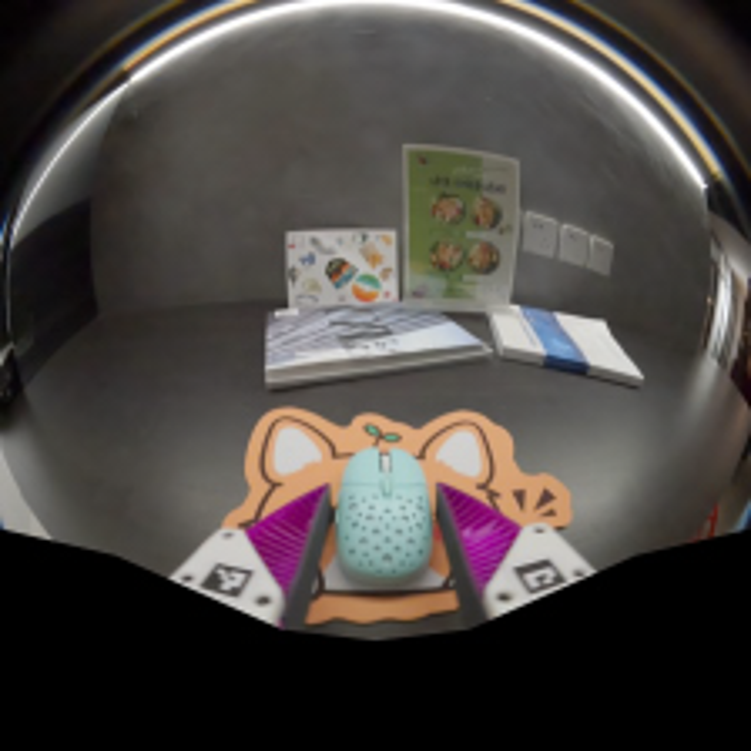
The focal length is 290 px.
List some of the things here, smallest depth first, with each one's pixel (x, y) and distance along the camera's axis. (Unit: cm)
light blue computer mouse: [383, 528]; 14.2 cm
orange cartoon mouse pad: [290, 454]; 22.8 cm
gray book: [306, 347]; 37.5 cm
white book with blue band: [571, 343]; 41.9 cm
green menu sign: [460, 236]; 46.0 cm
white wall socket: [538, 233]; 51.0 cm
white wall socket: [601, 253]; 51.4 cm
white wall socket: [574, 246]; 51.6 cm
white card with stickers: [347, 266]; 52.1 cm

